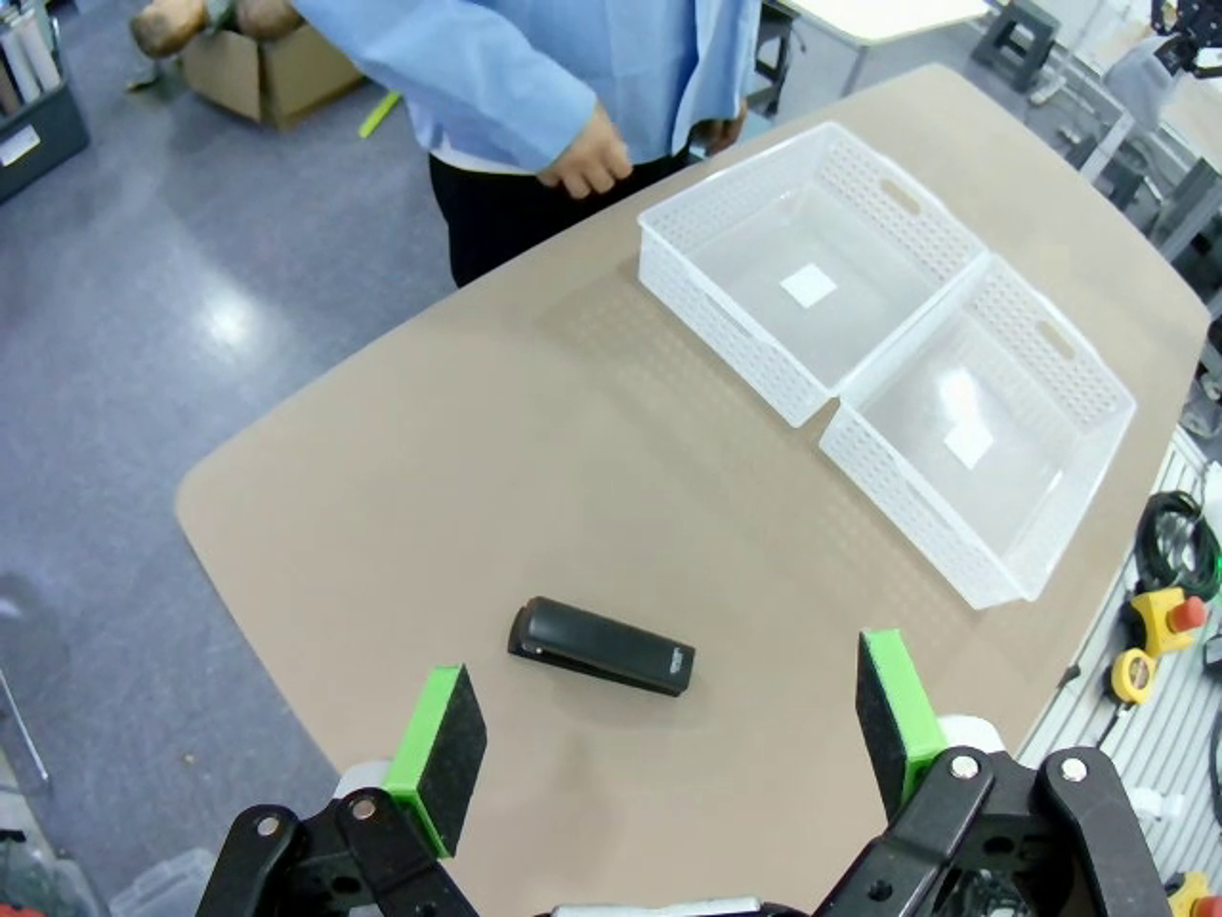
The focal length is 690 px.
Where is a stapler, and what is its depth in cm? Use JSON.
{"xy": [602, 646], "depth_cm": 41.3}
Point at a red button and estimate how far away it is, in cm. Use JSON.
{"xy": [1161, 616], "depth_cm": 62.4}
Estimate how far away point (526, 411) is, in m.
0.53
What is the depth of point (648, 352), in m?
0.57
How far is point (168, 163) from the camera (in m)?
1.79
